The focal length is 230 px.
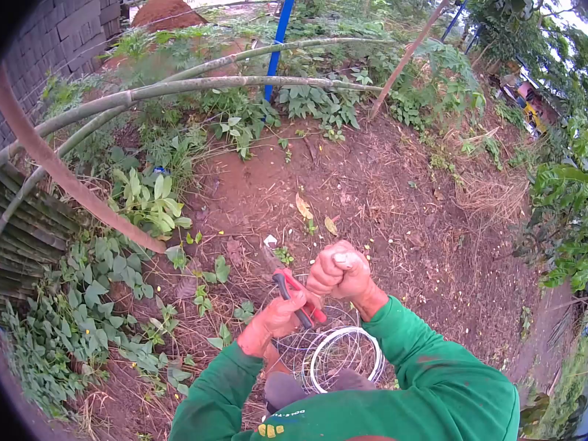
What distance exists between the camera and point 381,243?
148.7cm

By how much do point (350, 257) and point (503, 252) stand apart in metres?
3.118

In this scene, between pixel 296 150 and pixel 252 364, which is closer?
pixel 252 364

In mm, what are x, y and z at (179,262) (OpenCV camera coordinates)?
(-593, 214, 1044)

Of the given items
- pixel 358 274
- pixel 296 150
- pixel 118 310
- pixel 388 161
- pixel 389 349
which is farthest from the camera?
pixel 388 161

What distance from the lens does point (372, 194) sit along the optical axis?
1.603 meters

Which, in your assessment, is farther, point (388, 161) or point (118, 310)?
point (388, 161)

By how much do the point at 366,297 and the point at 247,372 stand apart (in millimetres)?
251

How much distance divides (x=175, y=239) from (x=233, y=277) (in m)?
0.378

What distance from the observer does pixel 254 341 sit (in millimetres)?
372

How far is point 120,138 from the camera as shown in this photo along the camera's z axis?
1087 millimetres

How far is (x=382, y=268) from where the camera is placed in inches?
56.21

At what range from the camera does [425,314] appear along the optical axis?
1.455 metres

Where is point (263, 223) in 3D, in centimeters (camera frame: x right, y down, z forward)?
(-18.1, 1.5, 134.0)

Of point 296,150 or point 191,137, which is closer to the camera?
point 191,137

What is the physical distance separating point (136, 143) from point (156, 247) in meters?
0.695

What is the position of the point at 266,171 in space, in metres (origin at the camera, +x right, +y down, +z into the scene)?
(-0.175, -0.307, 1.403)

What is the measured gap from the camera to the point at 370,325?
0.323 metres

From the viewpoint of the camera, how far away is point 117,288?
93.5cm

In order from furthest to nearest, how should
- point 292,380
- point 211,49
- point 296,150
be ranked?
1. point 296,150
2. point 211,49
3. point 292,380

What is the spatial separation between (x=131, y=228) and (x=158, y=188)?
0.729 feet

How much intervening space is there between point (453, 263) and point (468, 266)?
10.54 inches

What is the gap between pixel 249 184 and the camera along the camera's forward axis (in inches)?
53.38
